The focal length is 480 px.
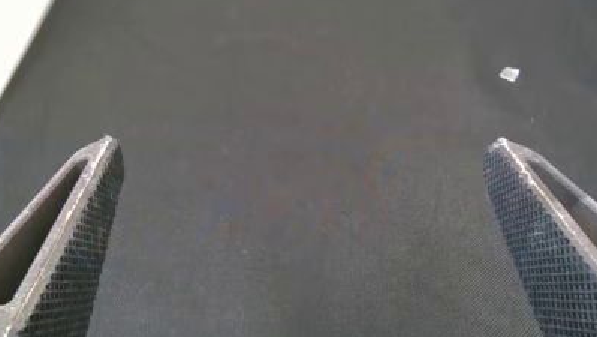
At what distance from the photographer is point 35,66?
0.479 m

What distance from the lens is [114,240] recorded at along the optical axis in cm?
35.3

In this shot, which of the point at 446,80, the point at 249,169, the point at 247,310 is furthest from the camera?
the point at 446,80

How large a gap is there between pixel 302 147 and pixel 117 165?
1.000 ft

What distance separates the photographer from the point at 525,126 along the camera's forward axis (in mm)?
432

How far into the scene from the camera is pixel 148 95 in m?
0.452

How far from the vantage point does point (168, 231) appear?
35.8 cm

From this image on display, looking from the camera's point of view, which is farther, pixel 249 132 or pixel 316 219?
pixel 249 132

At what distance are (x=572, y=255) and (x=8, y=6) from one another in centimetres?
63.8

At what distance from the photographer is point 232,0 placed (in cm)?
55.8

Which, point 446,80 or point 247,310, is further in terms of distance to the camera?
point 446,80

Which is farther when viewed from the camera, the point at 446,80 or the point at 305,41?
the point at 305,41

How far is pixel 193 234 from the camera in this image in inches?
14.05

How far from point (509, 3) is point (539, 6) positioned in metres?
0.032

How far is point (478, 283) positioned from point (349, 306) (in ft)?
0.297

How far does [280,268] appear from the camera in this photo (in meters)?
0.342

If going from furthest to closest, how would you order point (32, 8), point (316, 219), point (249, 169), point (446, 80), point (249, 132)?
point (32, 8) → point (446, 80) → point (249, 132) → point (249, 169) → point (316, 219)

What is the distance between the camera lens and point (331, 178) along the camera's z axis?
39.3 centimetres

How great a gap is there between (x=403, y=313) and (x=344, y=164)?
0.429 feet

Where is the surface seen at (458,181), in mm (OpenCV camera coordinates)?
(126, 11, 394)

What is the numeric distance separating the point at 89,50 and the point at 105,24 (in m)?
0.048

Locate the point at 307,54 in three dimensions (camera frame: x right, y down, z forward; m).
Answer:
(0.008, -0.114, 0.493)

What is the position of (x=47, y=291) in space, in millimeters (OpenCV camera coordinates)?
(-42, 21, 77)
